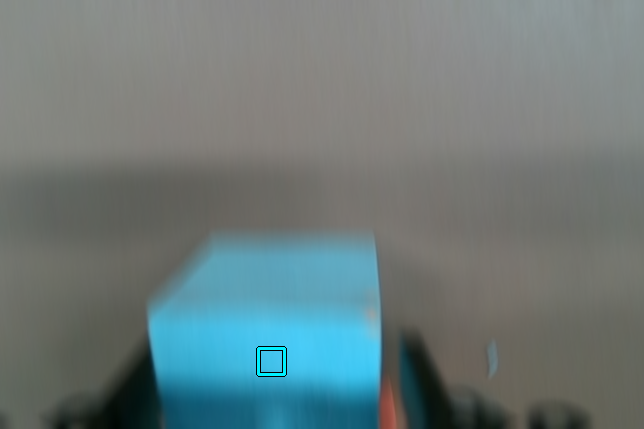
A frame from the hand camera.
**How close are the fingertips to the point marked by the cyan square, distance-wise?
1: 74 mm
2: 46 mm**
2: 46 mm

